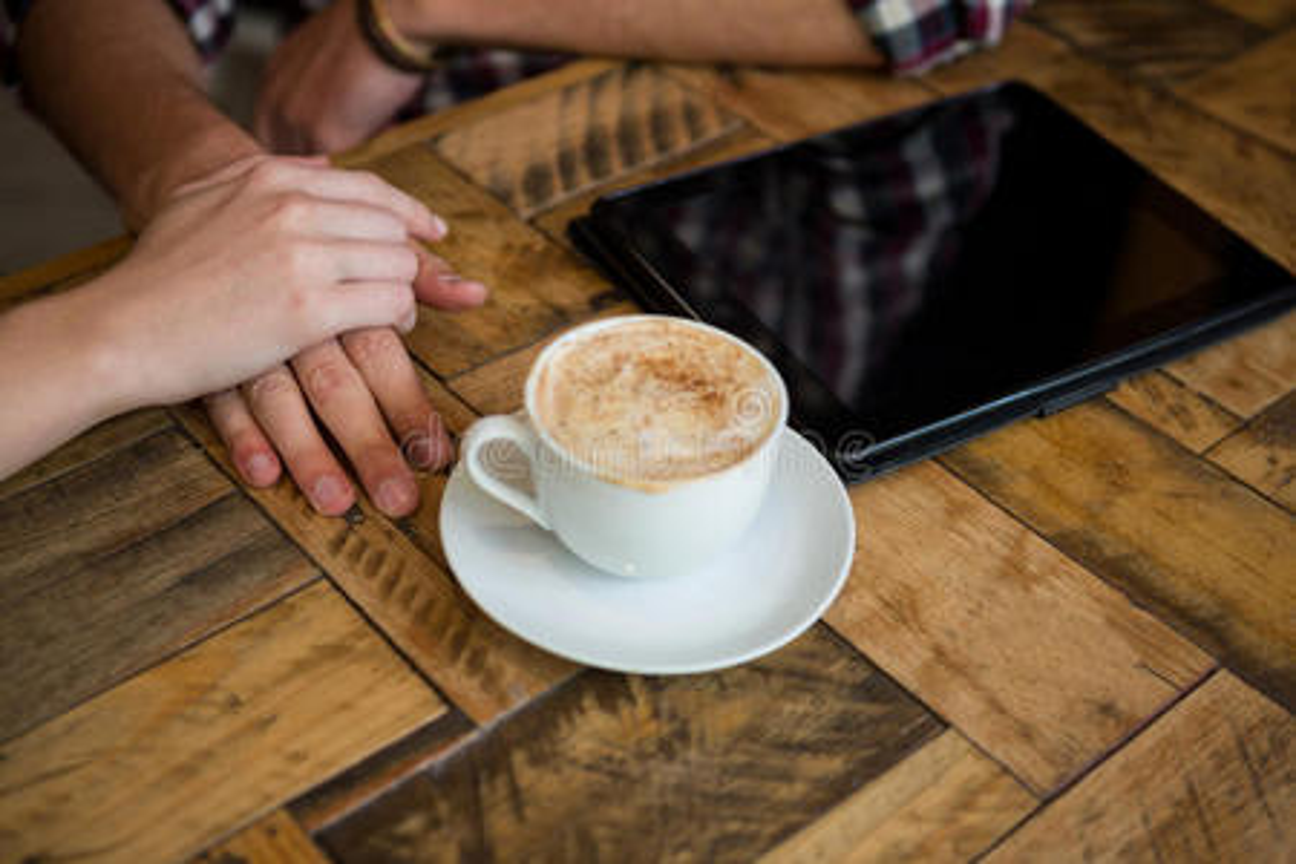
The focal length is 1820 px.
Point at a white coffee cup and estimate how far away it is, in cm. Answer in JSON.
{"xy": [629, 502], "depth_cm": 62.4}
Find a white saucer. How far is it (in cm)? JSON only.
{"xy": [660, 606], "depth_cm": 65.6}
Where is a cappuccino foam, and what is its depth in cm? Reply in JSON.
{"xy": [655, 401], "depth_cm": 65.8}
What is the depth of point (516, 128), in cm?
91.9
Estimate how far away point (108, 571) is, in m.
0.677
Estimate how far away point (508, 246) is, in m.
0.842
